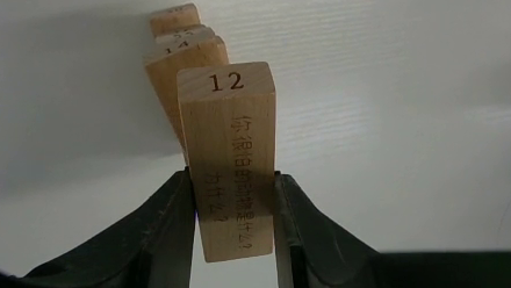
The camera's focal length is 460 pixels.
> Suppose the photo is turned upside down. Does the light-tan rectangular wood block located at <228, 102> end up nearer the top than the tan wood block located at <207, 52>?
yes
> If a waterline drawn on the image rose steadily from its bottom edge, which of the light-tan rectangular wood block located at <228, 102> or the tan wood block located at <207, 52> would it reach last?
the tan wood block
